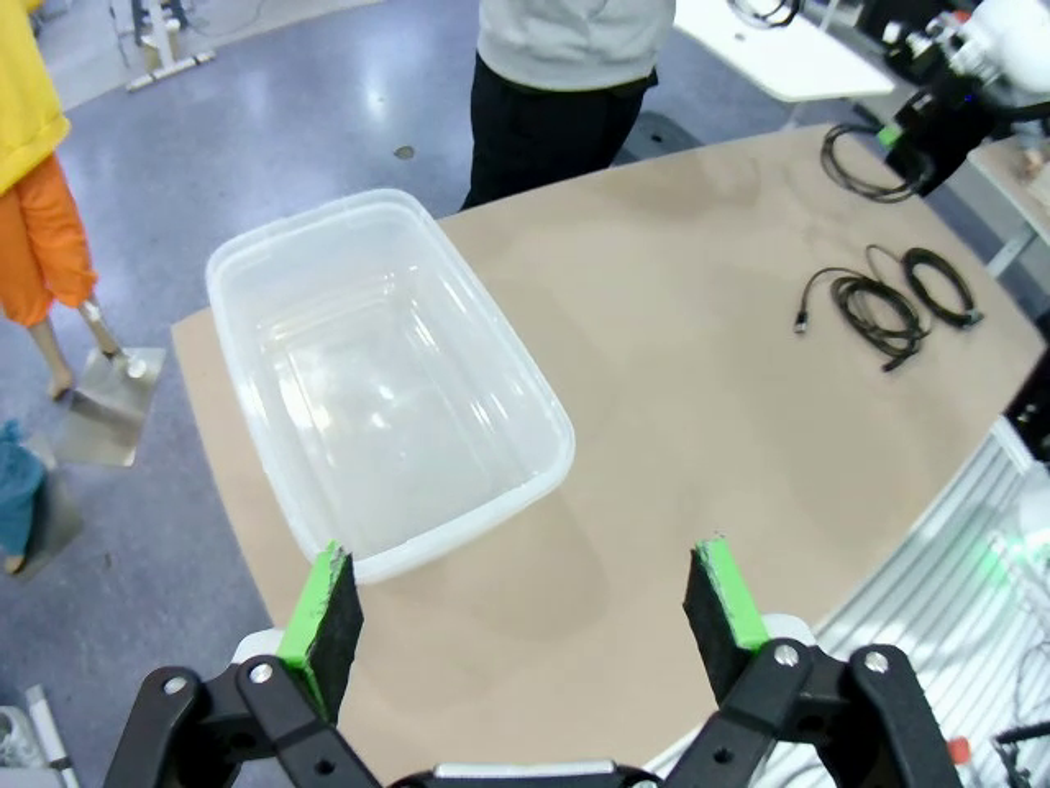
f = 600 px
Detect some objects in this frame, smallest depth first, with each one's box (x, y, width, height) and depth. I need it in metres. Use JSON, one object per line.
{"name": "clear plastic bin", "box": [207, 190, 367, 391], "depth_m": 0.535}
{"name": "black cable", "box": [794, 258, 136, 115], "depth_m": 0.711}
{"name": "black cable", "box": [901, 248, 82, 82], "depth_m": 0.782}
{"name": "white table", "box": [674, 0, 220, 103], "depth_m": 1.130}
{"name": "metal base plate", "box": [15, 433, 67, 148], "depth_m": 1.232}
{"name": "metal base plate", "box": [56, 348, 110, 118], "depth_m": 1.390}
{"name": "metal base plate", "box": [614, 110, 90, 54], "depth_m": 1.625}

